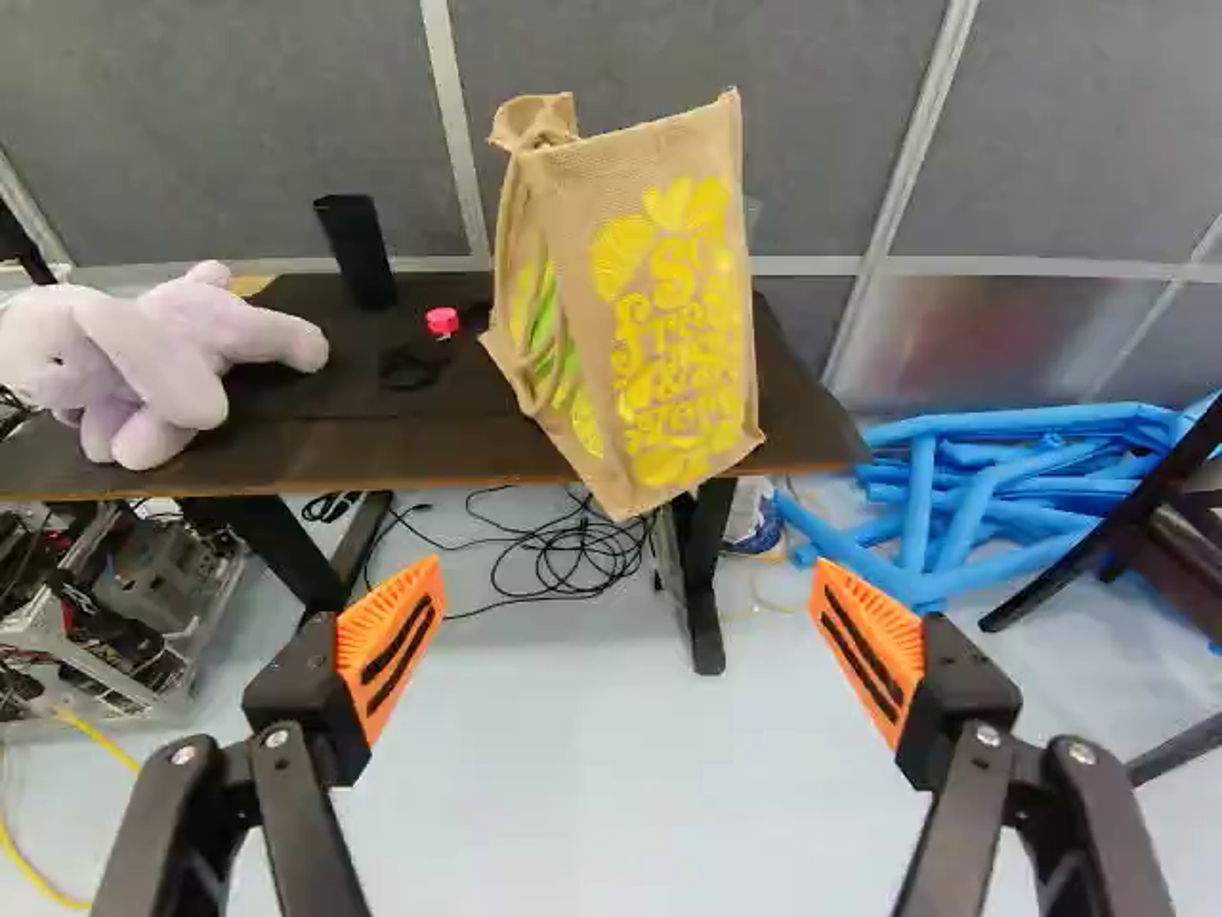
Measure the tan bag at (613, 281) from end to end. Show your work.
Physical size ≈ 34.8 cm
Edges: (603, 134), (631, 517)
Size in pixels = √((631 − 603)² + (517 − 134)²) = 384 px
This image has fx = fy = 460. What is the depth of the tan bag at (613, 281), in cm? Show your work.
Depth = focal length × physical size ÷ size in pixels = 460 × 34.8 ÷ 384 = 41.7 cm
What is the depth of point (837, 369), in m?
1.192
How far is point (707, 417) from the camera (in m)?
0.470
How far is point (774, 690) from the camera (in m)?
0.980
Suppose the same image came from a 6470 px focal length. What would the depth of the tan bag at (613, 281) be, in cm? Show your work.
Depth = focal length × physical size ÷ size in pixels = 6470 × 34.8 ÷ 384 = 586.3 cm
